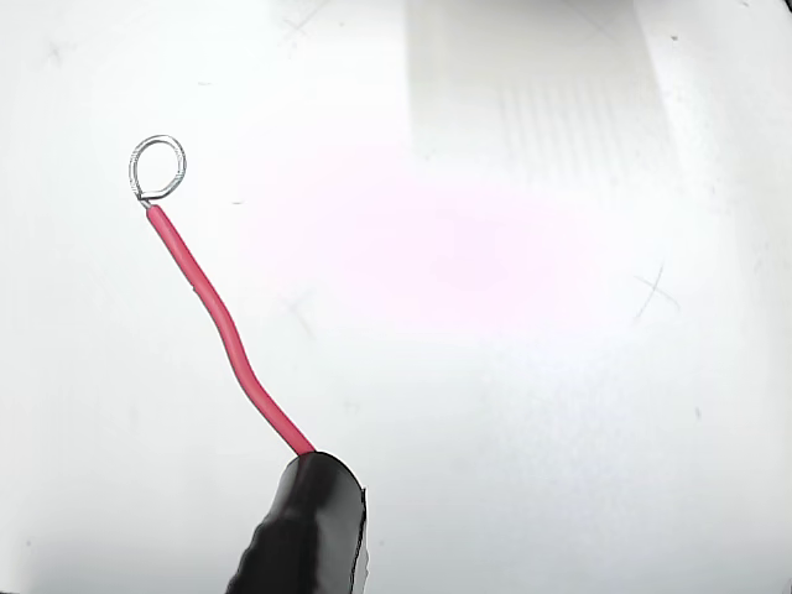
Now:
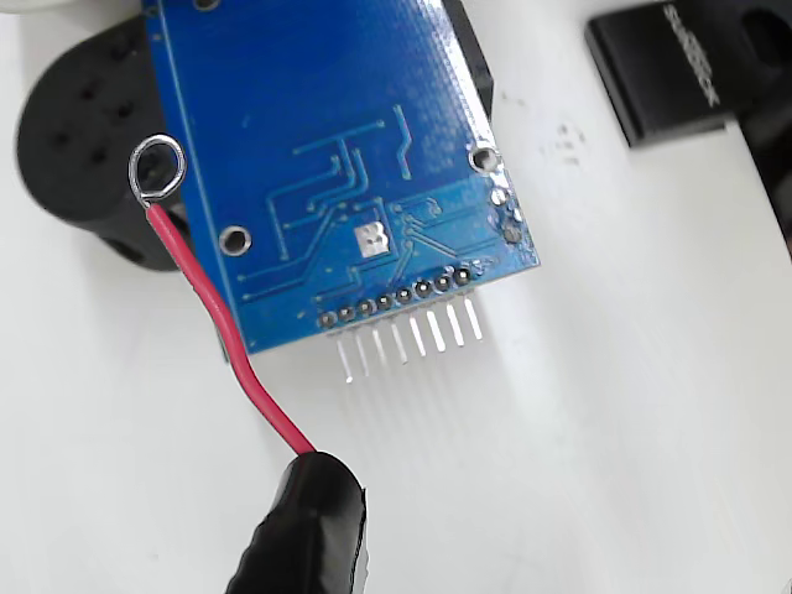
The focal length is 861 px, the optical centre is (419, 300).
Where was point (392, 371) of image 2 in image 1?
[582, 97]
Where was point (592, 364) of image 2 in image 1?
[766, 148]
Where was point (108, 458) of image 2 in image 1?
[257, 100]
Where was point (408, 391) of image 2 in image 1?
[593, 115]
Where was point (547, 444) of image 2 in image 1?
[717, 198]
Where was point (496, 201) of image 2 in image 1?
out of view
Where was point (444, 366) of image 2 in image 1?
[632, 106]
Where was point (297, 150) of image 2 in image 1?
out of view
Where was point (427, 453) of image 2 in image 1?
[599, 169]
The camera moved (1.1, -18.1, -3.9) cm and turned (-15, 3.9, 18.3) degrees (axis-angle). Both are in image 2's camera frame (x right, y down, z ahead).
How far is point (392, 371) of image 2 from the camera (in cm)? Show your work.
Match in image 1: (582, 97)
Lens distortion: too large to triangulate
Depth by eye ≈ 30.3 cm
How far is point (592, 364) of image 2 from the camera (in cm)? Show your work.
Match in image 1: (766, 148)
Lens distortion: too large to triangulate
Depth by eye ≈ 29.7 cm
